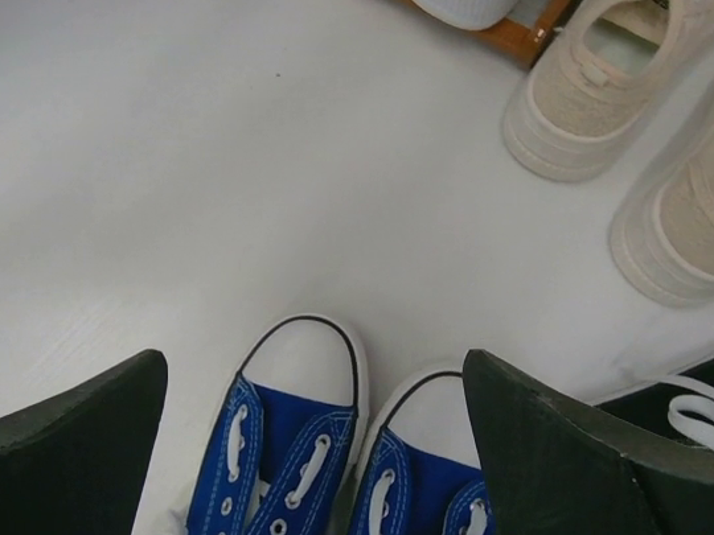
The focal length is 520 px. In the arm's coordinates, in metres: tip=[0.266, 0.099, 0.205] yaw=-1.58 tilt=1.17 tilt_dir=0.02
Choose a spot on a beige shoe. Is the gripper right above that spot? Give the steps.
Beige shoe: pixel (680, 229)
Spot straight below the gripper: (335, 406)
Error right in the picture ~ 0.195 m
Error up in the picture ~ 0.094 m
Picture right, in the arm's axes = (cos(yaw), sin(yaw)) = (cos(-1.58), sin(-1.58)) = (-0.009, -1.000)
Picture up, in the arm's axes = (-sin(yaw), cos(yaw)) = (1.000, -0.009)
Move = error right * picture right + error up * picture up = 0.195 * (-0.009, -1.000) + 0.094 * (1.000, -0.009) = (0.092, -0.196) m
New position = tip + move = (0.266, 0.099) + (0.092, -0.196) = (0.358, -0.097) m
Distance to move = sqrt(0.092**2 + (-0.196)**2) = 0.217 m
Lined up (within 0.02 m)? 0.217 >= 0.02, so no
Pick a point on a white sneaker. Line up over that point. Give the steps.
White sneaker: pixel (472, 0)
Spot straight below the gripper: (335, 406)
Error right in the picture ~ 0.093 m
Error up in the picture ~ 0.258 m
Picture right, in the arm's axes = (cos(yaw), sin(yaw)) = (cos(-1.58), sin(-1.58)) = (-0.009, -1.000)
Picture up, in the arm's axes = (-sin(yaw), cos(yaw)) = (1.000, -0.009)
Move = error right * picture right + error up * picture up = 0.093 * (-0.009, -1.000) + 0.258 * (1.000, -0.009) = (0.257, -0.095) m
New position = tip + move = (0.266, 0.099) + (0.257, -0.095) = (0.523, 0.004) m
Distance to move = sqrt(0.257**2 + (-0.095)**2) = 0.274 m
Lined up already (within 0.02 m)? 0.274 >= 0.02, so no
